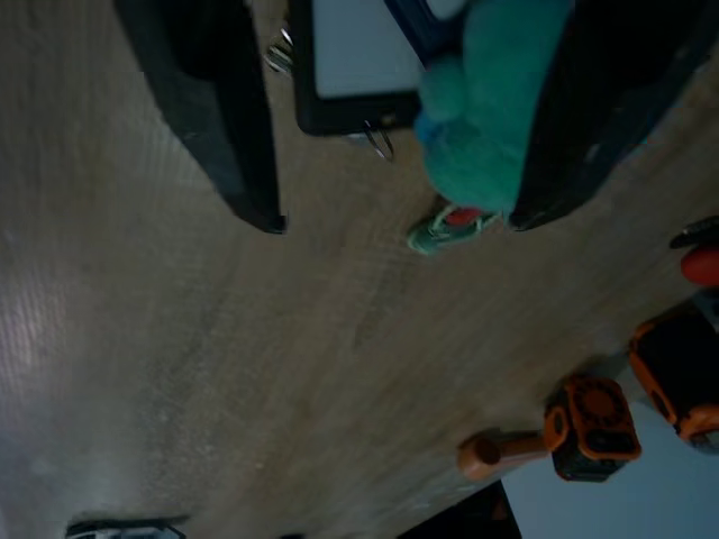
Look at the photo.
Checking point <471, 274> against the plush near <483, 125>, the farther from the camera turns out to be point <471, 274>.
The straight-line distance between the plush near <483, 125> and point <217, 143> is 11.2 cm.
Looking through the camera, point <434, 348> is about 36.5 cm away.
Point <493, 456> appears at a camera distance of 53.5 cm.
The segment joining point <598, 458> and point <471, 274> has a length of 25.3 cm.
Of point <152, 109> and point <598, 458>, nearest the camera position is point <152, 109>.
